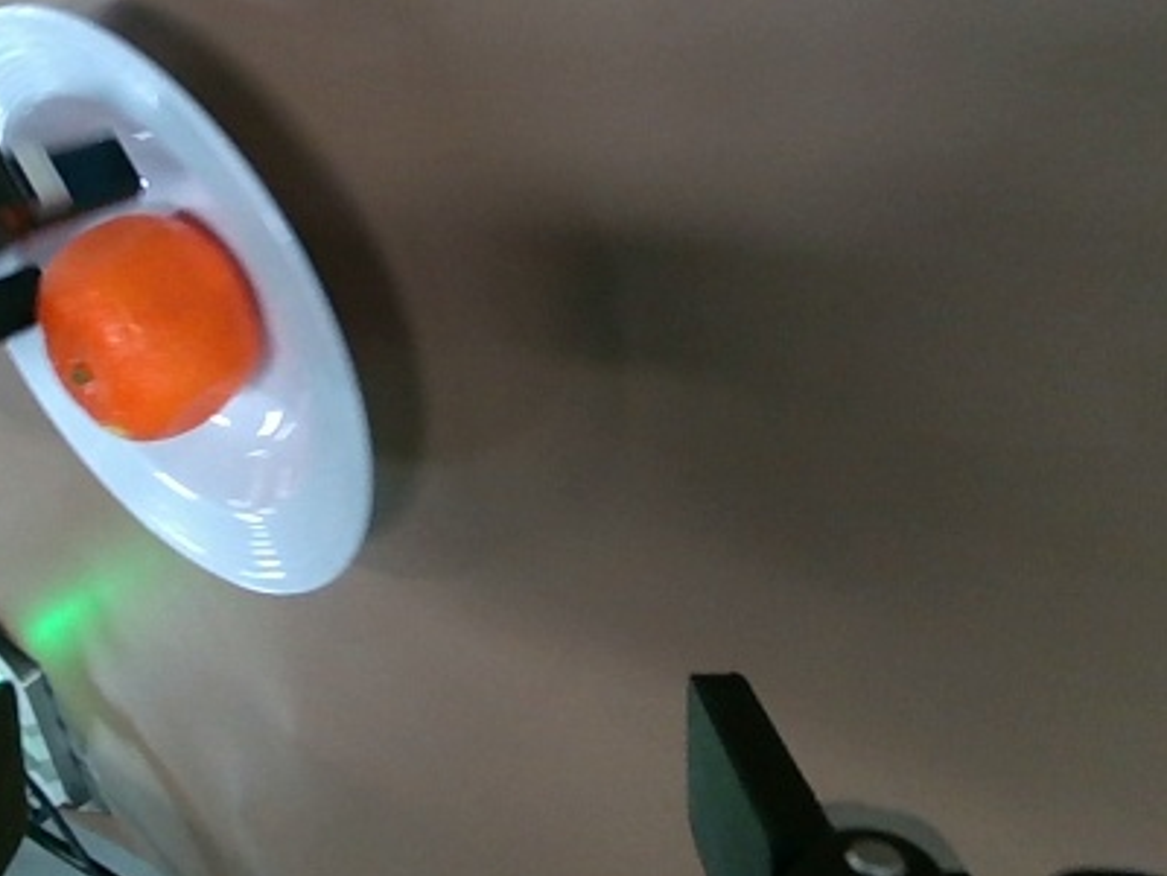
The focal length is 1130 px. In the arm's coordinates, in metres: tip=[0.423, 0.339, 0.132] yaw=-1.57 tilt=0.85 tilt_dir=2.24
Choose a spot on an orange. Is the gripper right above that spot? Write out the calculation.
Orange: at (156, 325)
Where the gripper would land: (783, 294)
Offset right in the image ≈ -0.173 m
Offset up in the image ≈ -0.065 m
Image right, in the arm's axes = (cos(yaw), sin(yaw)) = (cos(-1.57), sin(-1.57)) = (0.001, -1.000)
Image up, in the arm's axes = (-sin(yaw), cos(yaw)) = (1.000, 0.001)
Move = offset right × image right + offset up × image up = -0.173 × (0.001, -1.000) + (-0.065) × (1.000, 0.001) = (-0.065, 0.173) m
Goal = tip + move = (0.423, 0.339) + (-0.065, 0.173) = (0.358, 0.512) m
Length of the move = √((-0.065)² + 0.173²) = 0.185 m
Lined up (within 0.02 m)? 0.185 ≥ 0.02, so no
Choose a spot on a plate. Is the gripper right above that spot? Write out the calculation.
Plate: at (284, 480)
Where the gripper would land: (783, 294)
Offset right in the image ≈ -0.148 m
Offset up in the image ≈ -0.132 m
Image right, in the arm's axes = (cos(yaw), sin(yaw)) = (cos(-1.57), sin(-1.57)) = (0.001, -1.000)
Image up, in the arm's axes = (-sin(yaw), cos(yaw)) = (1.000, 0.001)
Move = offset right × image right + offset up × image up = -0.148 × (0.001, -1.000) + (-0.132) × (1.000, 0.001) = (-0.132, 0.148) m
Goal = tip + move = (0.423, 0.339) + (-0.132, 0.148) = (0.291, 0.487) m
Length of the move = √((-0.132)² + 0.148²) = 0.198 m
Lined up (within 0.02 m)? 0.198 ≥ 0.02, so no
